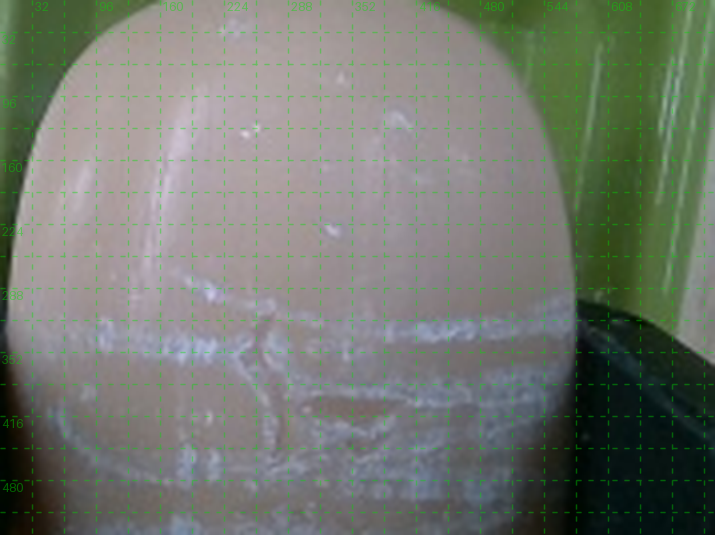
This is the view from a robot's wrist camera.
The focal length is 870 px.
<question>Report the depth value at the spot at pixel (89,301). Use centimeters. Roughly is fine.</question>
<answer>7</answer>
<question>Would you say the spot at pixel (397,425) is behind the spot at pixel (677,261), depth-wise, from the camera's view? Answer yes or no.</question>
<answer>no</answer>
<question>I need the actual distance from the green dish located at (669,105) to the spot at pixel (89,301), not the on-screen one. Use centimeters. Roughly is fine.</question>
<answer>7</answer>
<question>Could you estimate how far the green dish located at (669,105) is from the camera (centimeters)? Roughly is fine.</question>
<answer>11</answer>
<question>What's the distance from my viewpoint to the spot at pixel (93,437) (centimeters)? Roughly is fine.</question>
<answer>6</answer>
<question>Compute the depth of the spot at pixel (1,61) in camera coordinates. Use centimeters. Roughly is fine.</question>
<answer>11</answer>
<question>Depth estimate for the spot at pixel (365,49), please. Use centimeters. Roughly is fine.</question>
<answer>7</answer>
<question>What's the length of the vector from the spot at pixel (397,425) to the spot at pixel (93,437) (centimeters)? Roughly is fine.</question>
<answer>2</answer>
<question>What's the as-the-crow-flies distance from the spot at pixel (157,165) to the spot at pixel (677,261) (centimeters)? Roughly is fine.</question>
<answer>7</answer>
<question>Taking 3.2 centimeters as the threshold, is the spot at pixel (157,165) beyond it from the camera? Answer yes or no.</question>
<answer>yes</answer>
